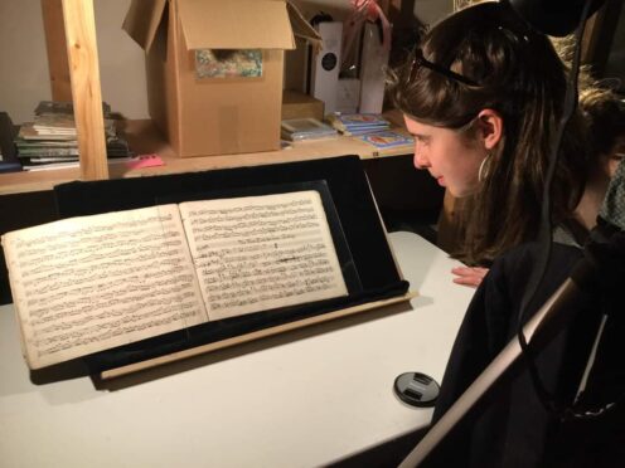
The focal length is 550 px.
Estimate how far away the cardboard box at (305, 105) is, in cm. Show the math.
Edges: (282, 105), (324, 105)
Real size: about 12.8 cm
Size in the image = 324 - 282 = 42 px
Distance = focal length * real size / size in the image = 550 * 12.8 / 42 = 167.6 cm
